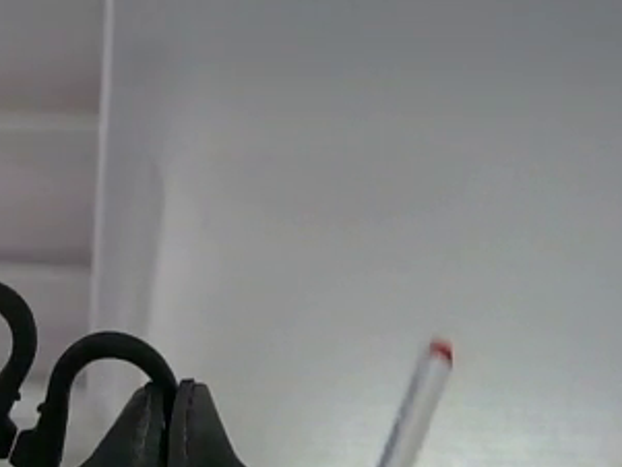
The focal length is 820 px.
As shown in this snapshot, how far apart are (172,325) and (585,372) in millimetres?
181

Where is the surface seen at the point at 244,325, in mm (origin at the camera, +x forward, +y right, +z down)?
(375, -31, 43)

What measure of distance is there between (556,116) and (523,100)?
18 millimetres

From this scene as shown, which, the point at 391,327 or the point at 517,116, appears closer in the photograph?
the point at 391,327

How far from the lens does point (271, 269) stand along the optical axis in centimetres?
38.9

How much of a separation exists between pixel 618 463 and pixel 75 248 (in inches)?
9.49

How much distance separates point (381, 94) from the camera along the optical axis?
439 millimetres

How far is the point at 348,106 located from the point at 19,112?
169 millimetres

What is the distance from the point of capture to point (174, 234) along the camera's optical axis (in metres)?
0.401

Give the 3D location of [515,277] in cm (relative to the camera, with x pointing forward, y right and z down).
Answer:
(38.2, 9.1, 2.1)

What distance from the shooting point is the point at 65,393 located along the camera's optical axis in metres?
0.145

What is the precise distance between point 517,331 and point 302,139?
144 millimetres

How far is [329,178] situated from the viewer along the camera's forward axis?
0.414 metres

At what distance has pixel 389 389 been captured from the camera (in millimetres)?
357

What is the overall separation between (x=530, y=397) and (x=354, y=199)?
124mm

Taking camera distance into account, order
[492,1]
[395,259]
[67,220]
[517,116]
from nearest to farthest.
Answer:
[67,220]
[395,259]
[517,116]
[492,1]

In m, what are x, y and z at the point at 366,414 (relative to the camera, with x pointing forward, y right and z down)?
(0.352, 0.023, 0.078)

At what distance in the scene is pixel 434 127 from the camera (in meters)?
0.426

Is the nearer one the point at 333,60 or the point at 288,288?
the point at 288,288

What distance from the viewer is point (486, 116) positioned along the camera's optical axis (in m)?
0.428

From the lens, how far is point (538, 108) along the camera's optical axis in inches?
16.87

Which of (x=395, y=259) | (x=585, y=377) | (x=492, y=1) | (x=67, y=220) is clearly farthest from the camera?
(x=492, y=1)

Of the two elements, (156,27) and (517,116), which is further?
(156,27)
